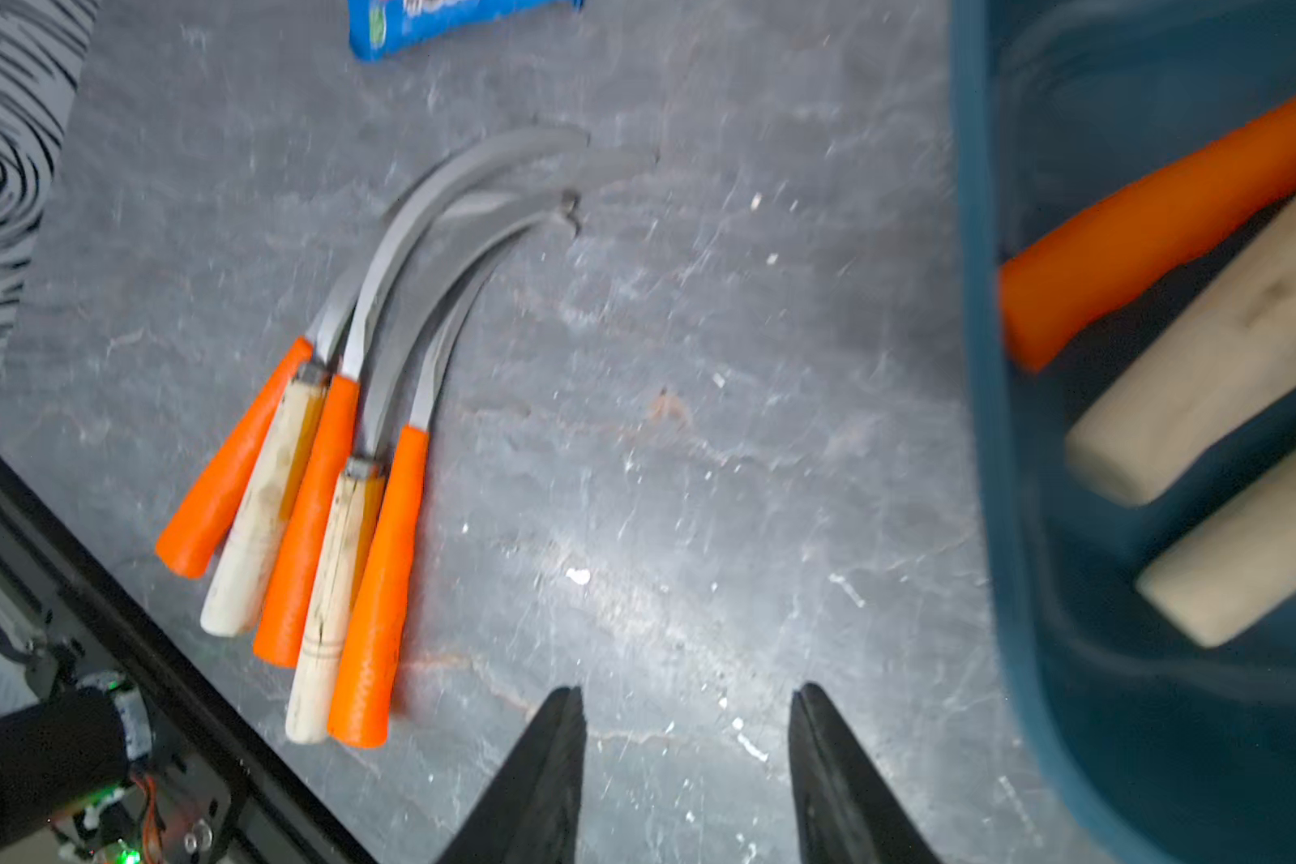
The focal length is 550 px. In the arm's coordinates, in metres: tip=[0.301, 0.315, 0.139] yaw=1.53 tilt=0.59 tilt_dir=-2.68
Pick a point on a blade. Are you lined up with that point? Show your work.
Blade: at (524, 144)
Going straight down, the gripper lands at: (787, 559)
Gap right in the image ≈ -0.119 m
Gap up in the image ≈ 0.170 m
Image right, in the arm's axes = (cos(yaw), sin(yaw)) = (cos(1.53), sin(1.53)) = (0.041, 0.999)
Image up, in the arm's axes = (-sin(yaw), cos(yaw)) = (-0.999, 0.041)
Move = gap right × image right + gap up × image up = -0.119 × (0.041, 0.999) + 0.170 × (-0.999, 0.041) = (-0.175, -0.112) m
Target = tip + move = (0.301, 0.315) + (-0.175, -0.112) = (0.126, 0.203) m
Distance to move = √((-0.175)² + (-0.112)²) = 0.208 m
Lined up (within 0.02 m)? 0.208 ≥ 0.02, so no
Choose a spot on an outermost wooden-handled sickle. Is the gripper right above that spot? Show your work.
Outermost wooden-handled sickle: at (357, 492)
Going straight down, the gripper lands at: (787, 559)
Gap right in the image ≈ -0.208 m
Gap up in the image ≈ 0.019 m
Image right, in the arm's axes = (cos(yaw), sin(yaw)) = (cos(1.53), sin(1.53)) = (0.041, 0.999)
Image up, in the arm's axes = (-sin(yaw), cos(yaw)) = (-0.999, 0.041)
Move = gap right × image right + gap up × image up = -0.208 × (0.041, 0.999) + 0.019 × (-0.999, 0.041) = (-0.028, -0.207) m
Target = tip + move = (0.301, 0.315) + (-0.028, -0.207) = (0.273, 0.108) m
Distance to move = √((-0.028)² + (-0.207)²) = 0.209 m
Lined up (within 0.02 m)? 0.209 ≥ 0.02, so no
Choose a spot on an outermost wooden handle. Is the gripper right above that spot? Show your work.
Outermost wooden handle: at (238, 586)
Going straight down, the gripper lands at: (787, 559)
Gap right in the image ≈ -0.275 m
Gap up in the image ≈ -0.028 m
Image right, in the arm's axes = (cos(yaw), sin(yaw)) = (cos(1.53), sin(1.53)) = (0.041, 0.999)
Image up, in the arm's axes = (-sin(yaw), cos(yaw)) = (-0.999, 0.041)
Move = gap right × image right + gap up × image up = -0.275 × (0.041, 0.999) + (-0.028) × (-0.999, 0.041) = (0.017, -0.276) m
Target = tip + move = (0.301, 0.315) + (0.017, -0.276) = (0.318, 0.039) m
Distance to move = √(0.017² + (-0.276)²) = 0.277 m
Lined up (within 0.02 m)? 0.277 ≥ 0.02, so no
